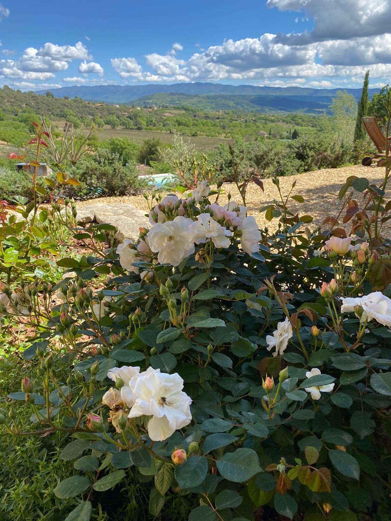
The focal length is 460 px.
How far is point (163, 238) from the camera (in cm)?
239.6
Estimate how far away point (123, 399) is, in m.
2.185
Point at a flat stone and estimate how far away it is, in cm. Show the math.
Position in the image: (119, 218)
Edges: (83, 207), (147, 226)
Apparent span = √((147 − 83)² + (226 − 207)²) = 67 px
Real span ≈ 70.0 cm
Distance = focal length × real span ÷ apparent span = 460 × 70.0 ÷ 67 = 480.6 cm
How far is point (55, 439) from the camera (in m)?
2.443
